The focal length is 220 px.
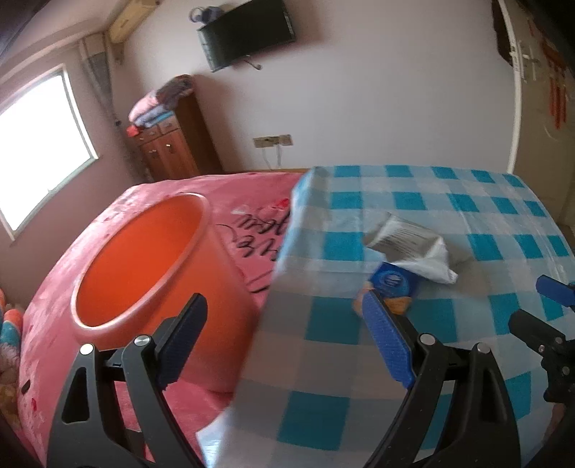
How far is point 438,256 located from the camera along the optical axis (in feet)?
0.681

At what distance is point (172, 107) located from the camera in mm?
1384

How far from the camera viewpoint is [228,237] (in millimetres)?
568

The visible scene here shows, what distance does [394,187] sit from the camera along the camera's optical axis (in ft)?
1.226

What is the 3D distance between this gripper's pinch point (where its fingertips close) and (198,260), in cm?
8.0

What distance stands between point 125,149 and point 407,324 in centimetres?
286.8

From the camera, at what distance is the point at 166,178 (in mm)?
2087

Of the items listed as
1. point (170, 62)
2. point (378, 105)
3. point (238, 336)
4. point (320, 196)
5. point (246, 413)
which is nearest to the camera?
point (246, 413)

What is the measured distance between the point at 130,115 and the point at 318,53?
1773 millimetres

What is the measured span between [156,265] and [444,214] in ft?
1.536

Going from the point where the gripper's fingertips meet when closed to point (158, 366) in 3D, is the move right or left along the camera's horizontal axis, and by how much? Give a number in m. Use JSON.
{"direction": "left", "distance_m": 0.045}

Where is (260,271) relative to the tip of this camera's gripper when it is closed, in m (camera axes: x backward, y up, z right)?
(-0.327, -0.041, -0.051)

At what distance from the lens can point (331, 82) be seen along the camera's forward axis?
3.743 ft

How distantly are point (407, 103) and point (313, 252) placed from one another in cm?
131.4

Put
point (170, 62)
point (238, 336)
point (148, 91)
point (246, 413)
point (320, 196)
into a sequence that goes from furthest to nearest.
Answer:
point (148, 91)
point (170, 62)
point (320, 196)
point (238, 336)
point (246, 413)

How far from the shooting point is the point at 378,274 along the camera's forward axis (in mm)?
233

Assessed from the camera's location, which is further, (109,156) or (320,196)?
(109,156)

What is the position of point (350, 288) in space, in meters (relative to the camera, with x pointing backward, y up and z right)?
(-0.245, -0.061, 0.078)

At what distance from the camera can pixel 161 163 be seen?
77.06 inches

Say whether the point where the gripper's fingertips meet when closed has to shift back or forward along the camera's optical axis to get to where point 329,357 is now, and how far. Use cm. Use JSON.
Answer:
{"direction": "forward", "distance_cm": 6.0}

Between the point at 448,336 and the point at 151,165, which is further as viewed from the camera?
the point at 151,165

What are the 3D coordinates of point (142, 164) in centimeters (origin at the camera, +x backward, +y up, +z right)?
(-213.0, 84.1, -168.8)

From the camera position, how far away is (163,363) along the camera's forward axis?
0.061 metres

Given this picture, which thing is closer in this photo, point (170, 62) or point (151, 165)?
point (170, 62)

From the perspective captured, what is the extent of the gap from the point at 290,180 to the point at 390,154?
101.0 cm

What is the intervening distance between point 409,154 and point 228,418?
5.194ft

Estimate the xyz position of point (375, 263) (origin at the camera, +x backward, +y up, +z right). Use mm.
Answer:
(-262, -35, 115)
